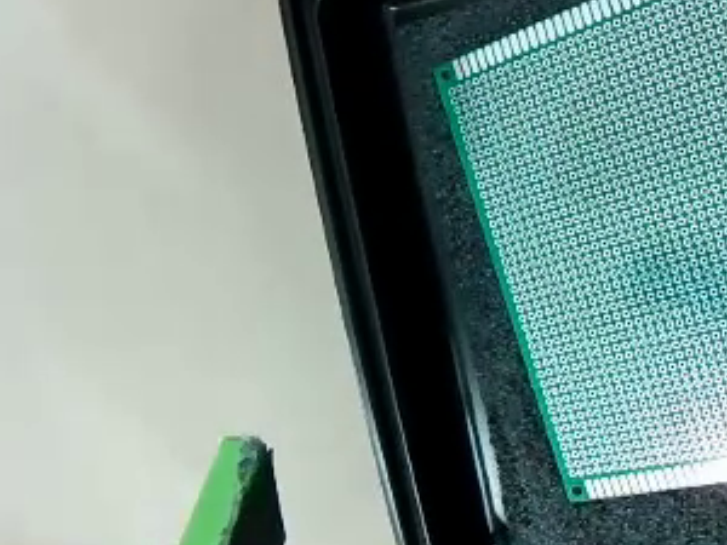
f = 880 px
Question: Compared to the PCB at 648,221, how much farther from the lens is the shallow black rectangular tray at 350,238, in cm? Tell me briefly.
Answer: Close to 3.6 cm.

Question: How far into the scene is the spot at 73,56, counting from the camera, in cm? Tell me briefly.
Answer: Its depth is about 33.6 cm.

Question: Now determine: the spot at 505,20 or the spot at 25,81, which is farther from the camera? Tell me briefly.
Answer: My answer is the spot at 25,81.

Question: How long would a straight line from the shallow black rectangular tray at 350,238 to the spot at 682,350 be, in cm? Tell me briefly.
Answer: The distance is about 8.9 cm.

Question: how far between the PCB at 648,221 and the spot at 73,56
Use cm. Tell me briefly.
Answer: Estimated: 24.5 cm.

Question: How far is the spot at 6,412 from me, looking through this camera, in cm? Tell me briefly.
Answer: Roughly 43.3 cm from the viewpoint.

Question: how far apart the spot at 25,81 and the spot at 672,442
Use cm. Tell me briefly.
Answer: Roughly 30.2 cm in a straight line.

